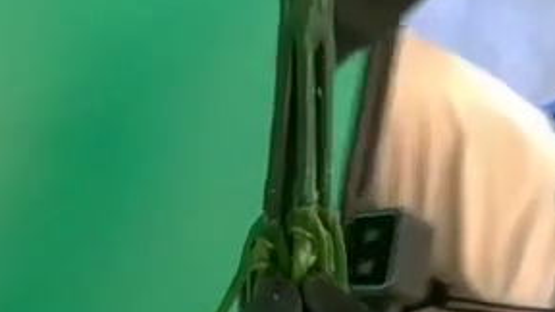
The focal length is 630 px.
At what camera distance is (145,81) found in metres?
0.330

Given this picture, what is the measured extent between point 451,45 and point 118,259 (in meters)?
1.388

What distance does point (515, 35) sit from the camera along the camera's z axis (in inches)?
66.94

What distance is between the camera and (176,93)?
339mm

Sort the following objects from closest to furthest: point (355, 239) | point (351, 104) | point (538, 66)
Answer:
point (355, 239) < point (351, 104) < point (538, 66)

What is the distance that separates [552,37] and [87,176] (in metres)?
1.735

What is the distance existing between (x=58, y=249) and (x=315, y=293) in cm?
22.5

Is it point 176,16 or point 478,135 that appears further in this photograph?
point 478,135

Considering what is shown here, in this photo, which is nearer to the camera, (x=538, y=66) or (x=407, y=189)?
(x=407, y=189)

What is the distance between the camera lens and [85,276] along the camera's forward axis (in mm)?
292

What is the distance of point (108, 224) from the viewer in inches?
11.93

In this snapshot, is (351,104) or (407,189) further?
(407,189)

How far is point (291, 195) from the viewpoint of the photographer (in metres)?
0.110

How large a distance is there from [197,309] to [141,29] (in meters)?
0.152

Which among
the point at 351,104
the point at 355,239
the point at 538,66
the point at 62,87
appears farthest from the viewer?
the point at 538,66

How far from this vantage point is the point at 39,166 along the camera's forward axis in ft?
0.953

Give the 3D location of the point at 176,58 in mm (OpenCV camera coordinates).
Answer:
(-56, -53, 343)

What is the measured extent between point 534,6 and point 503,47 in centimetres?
19.6

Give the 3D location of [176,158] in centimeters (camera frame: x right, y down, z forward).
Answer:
(-5.5, 0.2, 33.1)

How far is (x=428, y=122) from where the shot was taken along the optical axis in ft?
2.064

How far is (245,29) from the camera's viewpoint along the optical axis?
37.2cm

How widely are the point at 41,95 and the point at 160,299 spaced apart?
11.8cm

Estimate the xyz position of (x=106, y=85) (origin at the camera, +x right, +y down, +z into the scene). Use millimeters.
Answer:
(-89, -36, 318)
